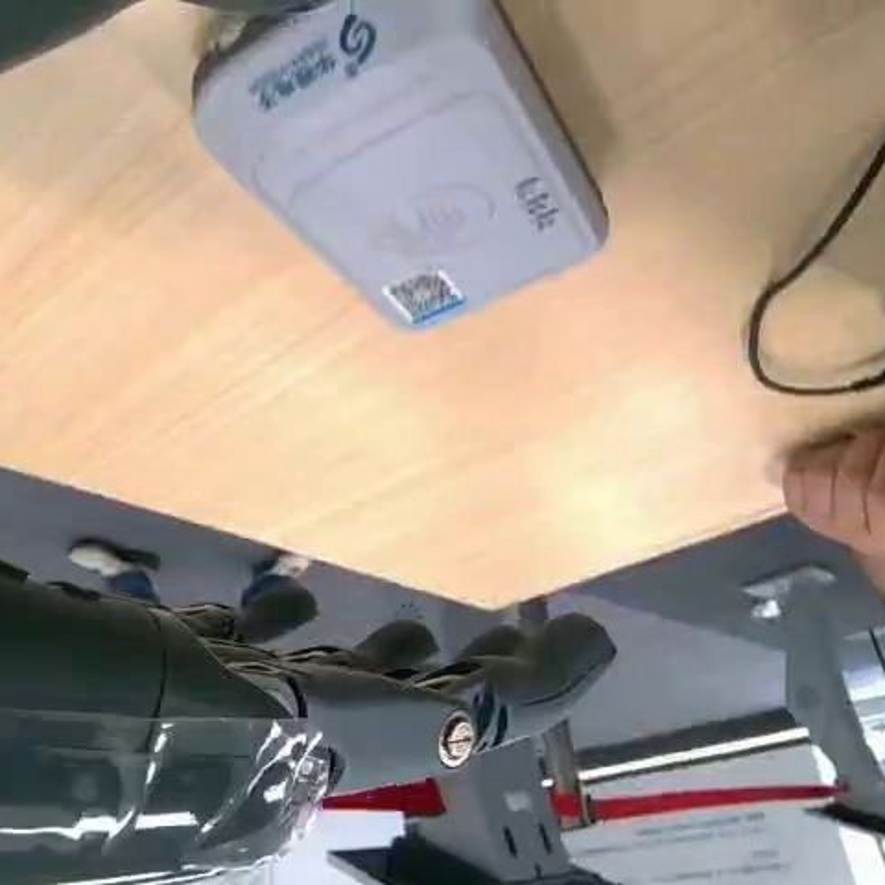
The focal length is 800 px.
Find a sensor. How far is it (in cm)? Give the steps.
Location: (404, 155)
Edges: (277, 215), (533, 77)
Span in the image = sqrt((533 - 277)^2 + (215 - 77)^2) = 291 px
Physical span: about 8.4 cm
Distance from the camera = focal length * physical span / span in the image = 800 * 8.4 / 291 = 23.1 cm
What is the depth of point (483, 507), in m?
0.530
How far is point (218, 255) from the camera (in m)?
0.289
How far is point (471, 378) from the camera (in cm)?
38.1
